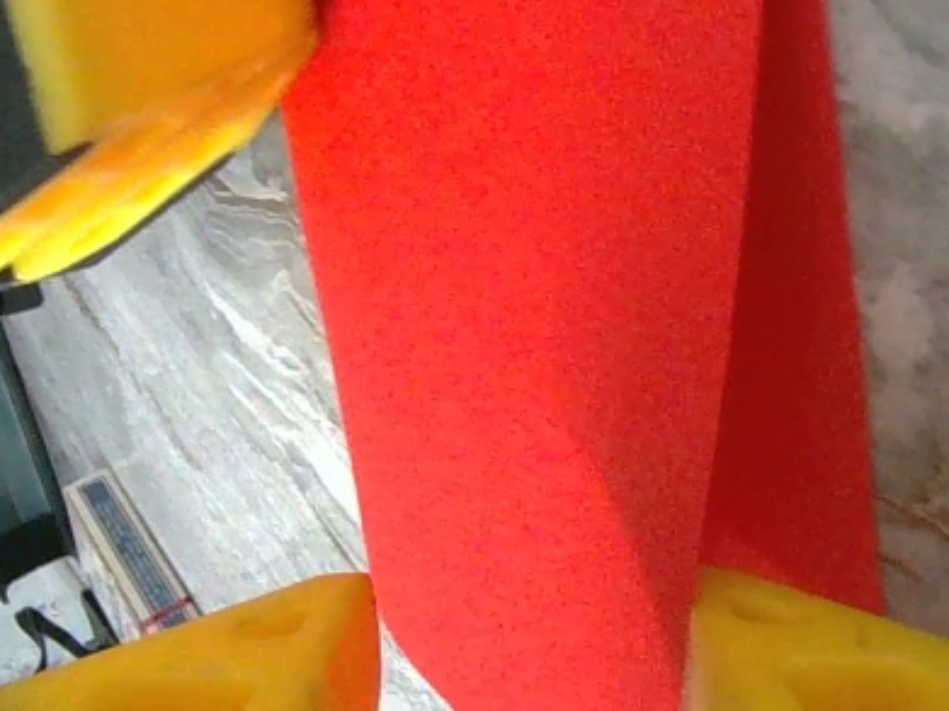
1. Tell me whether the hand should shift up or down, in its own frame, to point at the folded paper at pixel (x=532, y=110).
Up.
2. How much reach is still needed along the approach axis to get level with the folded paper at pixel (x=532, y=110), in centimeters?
Around 3.2 centimeters.
